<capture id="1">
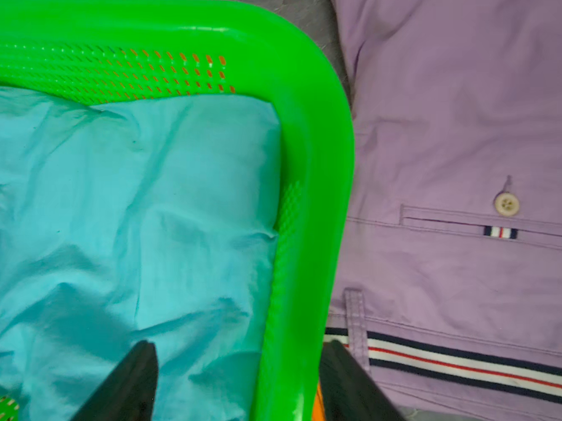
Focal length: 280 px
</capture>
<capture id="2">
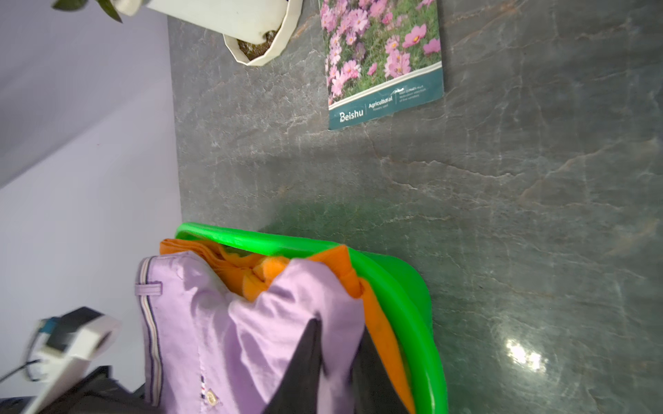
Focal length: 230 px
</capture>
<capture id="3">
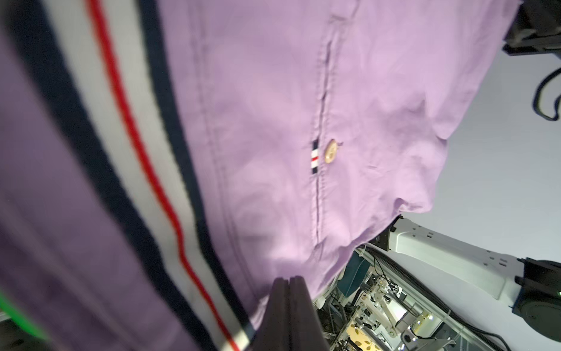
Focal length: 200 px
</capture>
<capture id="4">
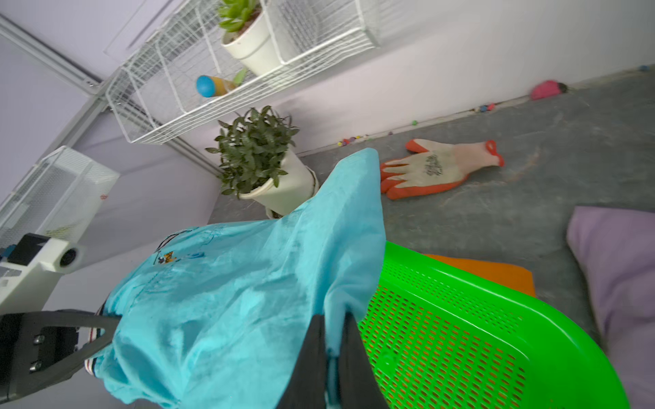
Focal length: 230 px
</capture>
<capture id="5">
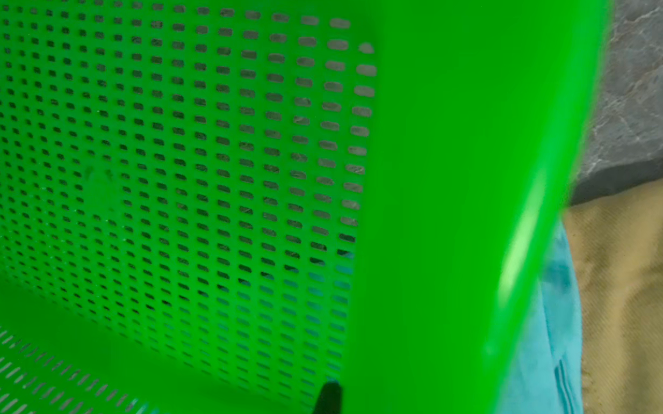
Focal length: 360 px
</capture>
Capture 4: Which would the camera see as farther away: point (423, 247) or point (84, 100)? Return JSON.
{"estimate": "point (84, 100)"}
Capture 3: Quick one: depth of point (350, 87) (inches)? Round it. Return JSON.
{"estimate_in": 4}
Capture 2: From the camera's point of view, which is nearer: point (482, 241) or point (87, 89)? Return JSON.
{"estimate": "point (482, 241)"}
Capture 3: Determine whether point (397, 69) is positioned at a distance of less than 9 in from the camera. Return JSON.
{"estimate": true}
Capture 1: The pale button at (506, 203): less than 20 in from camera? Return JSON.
{"estimate": true}
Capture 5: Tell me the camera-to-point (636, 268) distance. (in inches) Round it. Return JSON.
{"estimate_in": 6}
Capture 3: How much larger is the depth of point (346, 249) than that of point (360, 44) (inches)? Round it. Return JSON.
{"estimate_in": 3}
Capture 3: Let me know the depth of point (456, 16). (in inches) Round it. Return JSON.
{"estimate_in": 5}
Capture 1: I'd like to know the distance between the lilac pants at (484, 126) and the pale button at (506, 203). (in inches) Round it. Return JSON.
{"estimate_in": 2}
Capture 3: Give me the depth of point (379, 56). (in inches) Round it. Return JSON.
{"estimate_in": 4}
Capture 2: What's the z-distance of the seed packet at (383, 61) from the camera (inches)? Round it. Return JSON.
{"estimate_in": 8}
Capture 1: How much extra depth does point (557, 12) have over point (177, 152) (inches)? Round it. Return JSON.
{"estimate_in": 2}
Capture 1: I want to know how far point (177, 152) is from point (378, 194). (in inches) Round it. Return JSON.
{"estimate_in": 6}
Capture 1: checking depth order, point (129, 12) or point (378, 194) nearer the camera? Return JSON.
{"estimate": "point (129, 12)"}
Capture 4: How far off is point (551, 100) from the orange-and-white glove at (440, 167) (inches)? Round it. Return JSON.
{"estimate_in": 8}
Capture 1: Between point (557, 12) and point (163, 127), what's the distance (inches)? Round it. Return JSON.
{"estimate_in": 11}
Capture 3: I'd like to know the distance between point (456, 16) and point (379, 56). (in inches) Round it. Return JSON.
{"estimate_in": 3}
